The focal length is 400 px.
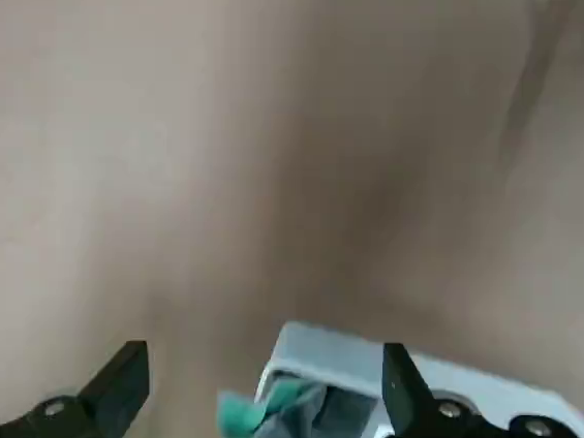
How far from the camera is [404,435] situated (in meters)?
0.09

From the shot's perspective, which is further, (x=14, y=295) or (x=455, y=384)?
(x=14, y=295)

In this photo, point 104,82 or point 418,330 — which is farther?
point 418,330

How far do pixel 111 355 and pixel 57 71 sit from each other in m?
0.30

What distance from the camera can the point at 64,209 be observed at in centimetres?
41.0

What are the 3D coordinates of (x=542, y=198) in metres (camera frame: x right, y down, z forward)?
(0.233, -0.019, 0.372)

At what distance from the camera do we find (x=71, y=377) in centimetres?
46.0

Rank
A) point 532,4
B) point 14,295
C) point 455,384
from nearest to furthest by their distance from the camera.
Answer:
point 532,4 → point 455,384 → point 14,295

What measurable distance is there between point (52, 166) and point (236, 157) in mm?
189

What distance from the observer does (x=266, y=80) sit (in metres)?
0.36

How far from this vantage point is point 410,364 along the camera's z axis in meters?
0.12

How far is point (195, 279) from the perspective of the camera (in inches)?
16.45

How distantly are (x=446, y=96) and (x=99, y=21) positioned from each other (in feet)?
1.06

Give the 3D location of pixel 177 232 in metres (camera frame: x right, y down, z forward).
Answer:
(-0.117, 0.014, 0.407)

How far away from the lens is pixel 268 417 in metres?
0.34

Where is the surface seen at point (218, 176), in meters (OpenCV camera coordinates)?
(-0.071, -0.042, 0.390)

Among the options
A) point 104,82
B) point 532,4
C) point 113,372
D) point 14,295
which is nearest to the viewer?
point 113,372

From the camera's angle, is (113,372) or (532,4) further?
(532,4)

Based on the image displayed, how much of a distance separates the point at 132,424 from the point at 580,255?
51.5 cm

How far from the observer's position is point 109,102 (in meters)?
0.38

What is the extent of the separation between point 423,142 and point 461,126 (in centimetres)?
3.6

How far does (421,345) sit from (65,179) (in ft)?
1.32

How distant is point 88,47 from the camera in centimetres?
37.0
